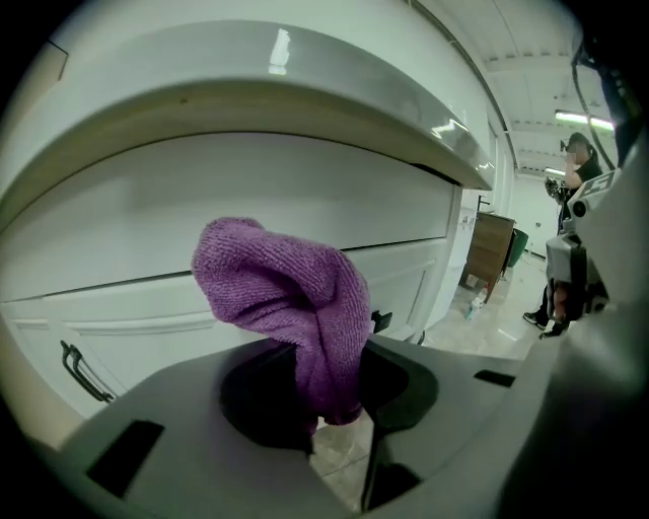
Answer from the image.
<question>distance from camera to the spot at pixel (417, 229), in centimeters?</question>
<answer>18.6cm</answer>
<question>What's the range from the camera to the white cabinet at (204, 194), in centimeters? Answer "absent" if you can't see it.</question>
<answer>8.1cm</answer>
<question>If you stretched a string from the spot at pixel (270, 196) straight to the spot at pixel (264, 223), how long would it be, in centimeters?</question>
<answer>2.0cm</answer>
